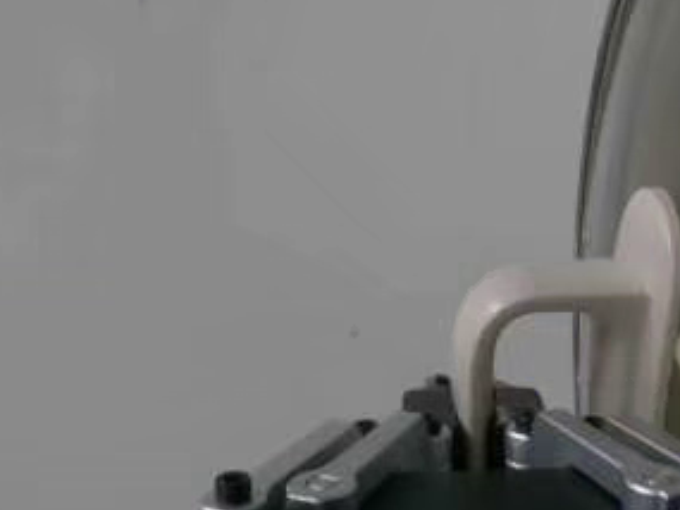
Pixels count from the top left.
| lens-to-spot at pixel x=421, y=141 distance | 52.1 centimeters |
| distance from camera to the spot at pixel x=36, y=98 | 52.9 centimeters |
| depth reading for the spot at pixel x=378, y=53 | 51.2 centimeters |
| the spot at pixel x=211, y=1 distance from lens | 51.1 centimeters |
| the spot at pixel x=3, y=15 distance from viewpoint | 52.1 centimeters |
| depth of the spot at pixel x=552, y=198 | 52.2 centimeters |
| distance between the spot at pixel x=552, y=198 and the spot at pixel x=3, y=15 | 37.8 centimeters |
